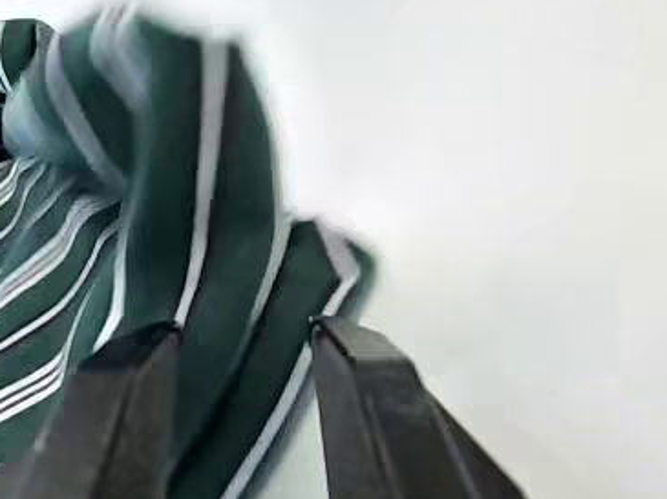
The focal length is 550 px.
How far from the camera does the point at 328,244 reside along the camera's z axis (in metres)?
0.131

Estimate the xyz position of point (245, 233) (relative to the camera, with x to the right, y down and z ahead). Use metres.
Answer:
(-0.019, -0.004, 0.121)

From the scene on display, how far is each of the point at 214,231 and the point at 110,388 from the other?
0.183 ft

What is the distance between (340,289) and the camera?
0.408 ft

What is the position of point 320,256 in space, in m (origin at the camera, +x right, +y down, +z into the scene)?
(-0.003, 0.002, 0.128)

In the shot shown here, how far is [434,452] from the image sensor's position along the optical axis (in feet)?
0.215

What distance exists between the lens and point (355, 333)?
8.9 cm

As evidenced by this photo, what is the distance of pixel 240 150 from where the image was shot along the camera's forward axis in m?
0.116

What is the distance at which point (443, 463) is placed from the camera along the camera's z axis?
2.54 inches

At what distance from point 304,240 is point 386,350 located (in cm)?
5.3

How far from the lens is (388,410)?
0.069m

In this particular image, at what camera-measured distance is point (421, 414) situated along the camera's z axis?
70 millimetres

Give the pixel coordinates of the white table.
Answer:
(563, 46)
